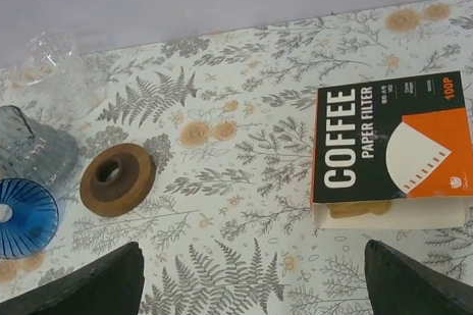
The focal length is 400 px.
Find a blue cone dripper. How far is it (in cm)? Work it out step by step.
Location: (13, 216)
Edges: (12, 178), (12, 258)
Size in the image = 258 − 178 = 80 px
Actual size ≈ 9.3 cm
Depth = focal length × actual size / size in the image = 400 × 9.3 / 80 = 46.5 cm
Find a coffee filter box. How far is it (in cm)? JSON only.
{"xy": [390, 152], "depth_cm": 34.8}
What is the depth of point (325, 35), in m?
0.52
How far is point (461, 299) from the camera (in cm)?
8.9
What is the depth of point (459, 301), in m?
0.09
